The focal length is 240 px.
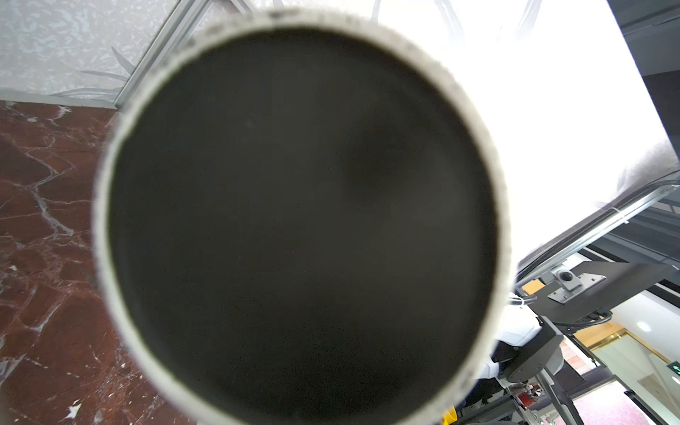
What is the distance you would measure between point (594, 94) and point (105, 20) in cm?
104.0

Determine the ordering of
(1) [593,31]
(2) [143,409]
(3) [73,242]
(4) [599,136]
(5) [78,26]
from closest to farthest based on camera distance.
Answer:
1. (2) [143,409]
2. (3) [73,242]
3. (5) [78,26]
4. (1) [593,31]
5. (4) [599,136]

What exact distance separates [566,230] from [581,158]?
7.33 inches

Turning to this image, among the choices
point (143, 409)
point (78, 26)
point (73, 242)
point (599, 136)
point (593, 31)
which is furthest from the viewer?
point (599, 136)

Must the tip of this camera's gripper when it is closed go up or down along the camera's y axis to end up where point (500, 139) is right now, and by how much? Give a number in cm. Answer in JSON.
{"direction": "up", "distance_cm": 22.1}

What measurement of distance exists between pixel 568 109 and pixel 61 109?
3.507 feet

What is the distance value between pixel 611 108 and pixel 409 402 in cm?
84.8

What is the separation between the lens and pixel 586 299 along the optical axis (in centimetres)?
56.0

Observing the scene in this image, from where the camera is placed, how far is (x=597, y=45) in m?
0.527

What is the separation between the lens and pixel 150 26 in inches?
20.22

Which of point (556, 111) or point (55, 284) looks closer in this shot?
point (55, 284)

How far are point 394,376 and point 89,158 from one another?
0.594 metres

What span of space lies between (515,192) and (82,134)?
0.969m

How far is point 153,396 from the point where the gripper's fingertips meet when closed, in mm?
349

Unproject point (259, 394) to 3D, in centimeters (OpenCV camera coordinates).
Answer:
(-2.1, 4.6, 6.3)

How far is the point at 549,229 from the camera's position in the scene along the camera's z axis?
0.663 metres

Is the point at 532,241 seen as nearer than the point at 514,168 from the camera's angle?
No

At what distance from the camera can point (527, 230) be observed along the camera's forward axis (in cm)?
66.6

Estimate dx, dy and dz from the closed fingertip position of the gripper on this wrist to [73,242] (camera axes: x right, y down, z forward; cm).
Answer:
(-36.7, -1.1, 23.5)

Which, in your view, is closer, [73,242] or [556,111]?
[73,242]

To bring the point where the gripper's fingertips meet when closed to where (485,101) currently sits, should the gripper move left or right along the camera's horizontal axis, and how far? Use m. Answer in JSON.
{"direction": "right", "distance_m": 0.354}

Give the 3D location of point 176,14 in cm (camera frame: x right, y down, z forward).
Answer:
(-35.7, -40.6, 52.3)

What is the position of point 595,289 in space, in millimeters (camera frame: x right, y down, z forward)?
(622, 176, 576)

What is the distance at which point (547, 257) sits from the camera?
66.2 centimetres

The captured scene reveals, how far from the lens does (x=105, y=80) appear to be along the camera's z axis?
0.527 meters

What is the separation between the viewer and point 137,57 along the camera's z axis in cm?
54.4

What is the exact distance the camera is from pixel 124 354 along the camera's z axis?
0.299 meters
